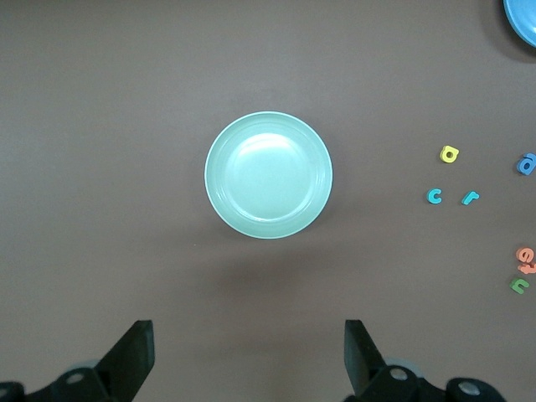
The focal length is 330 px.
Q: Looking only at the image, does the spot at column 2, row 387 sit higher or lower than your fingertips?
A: lower
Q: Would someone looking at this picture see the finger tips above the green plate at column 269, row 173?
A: no
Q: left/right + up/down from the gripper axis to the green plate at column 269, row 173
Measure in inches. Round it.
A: right: 0, up: 3
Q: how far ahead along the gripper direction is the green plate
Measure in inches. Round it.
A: 14
